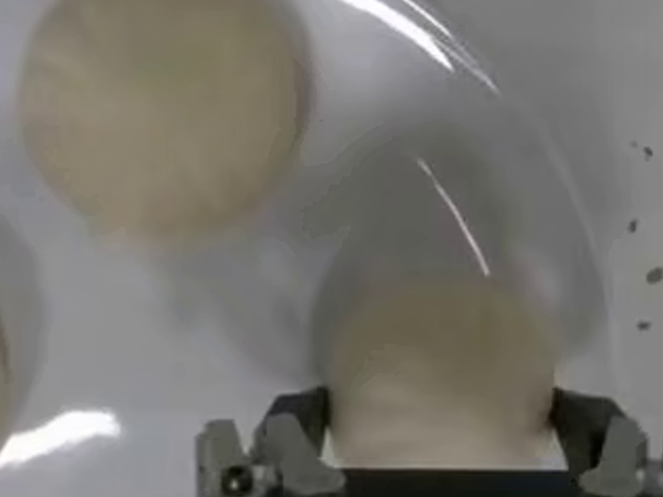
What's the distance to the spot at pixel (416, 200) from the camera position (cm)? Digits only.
24
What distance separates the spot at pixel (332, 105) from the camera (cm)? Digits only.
24
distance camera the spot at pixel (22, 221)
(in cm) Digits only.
23
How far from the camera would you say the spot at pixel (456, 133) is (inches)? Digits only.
10
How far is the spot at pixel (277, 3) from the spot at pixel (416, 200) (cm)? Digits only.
8
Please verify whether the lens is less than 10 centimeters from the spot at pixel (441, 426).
No.
